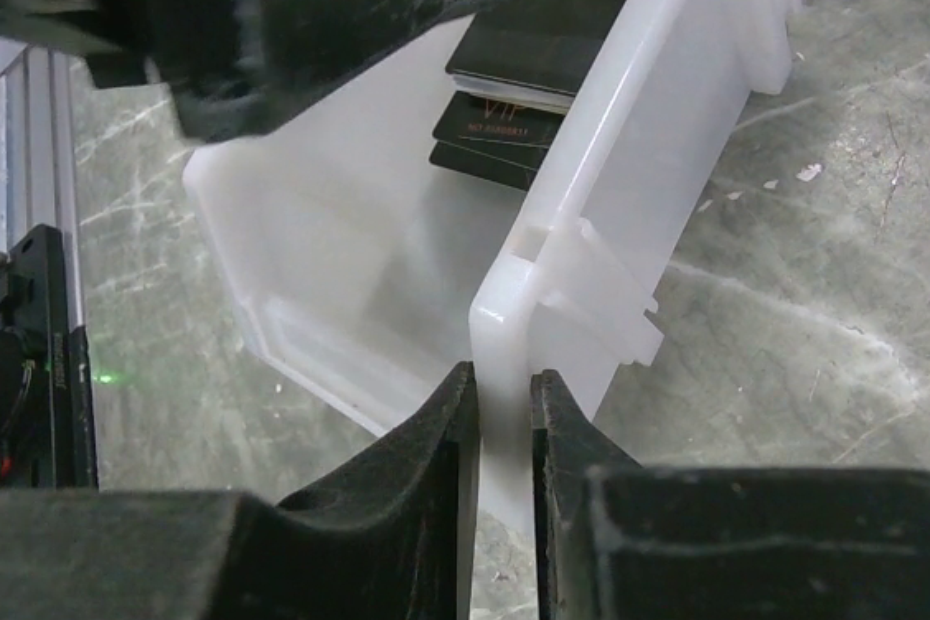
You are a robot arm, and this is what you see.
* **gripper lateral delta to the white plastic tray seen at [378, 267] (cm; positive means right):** -5.3
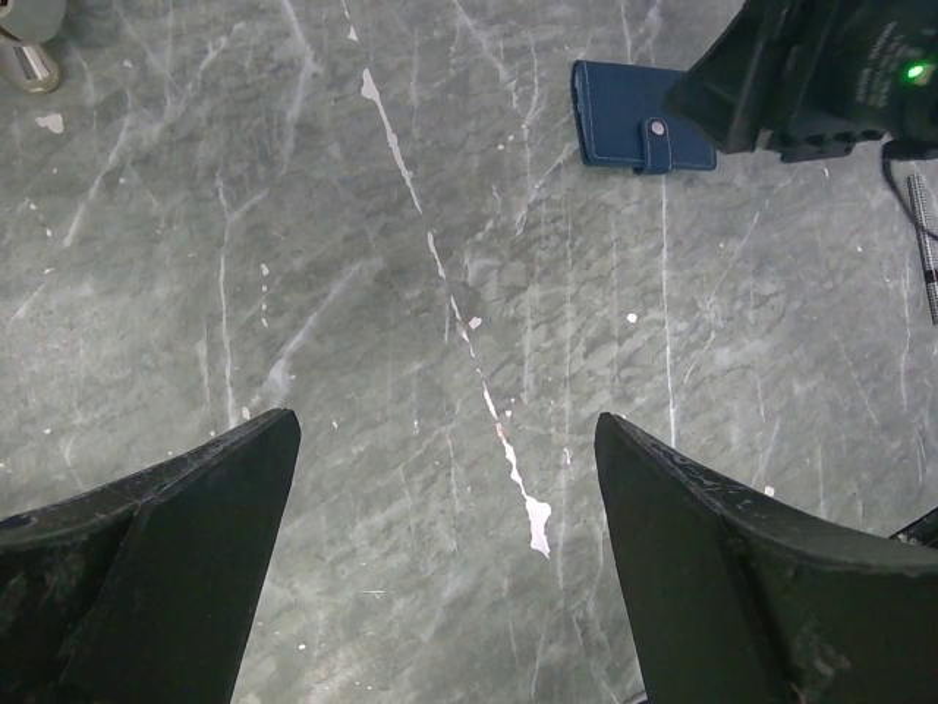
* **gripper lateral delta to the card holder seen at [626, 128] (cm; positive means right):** 10.4
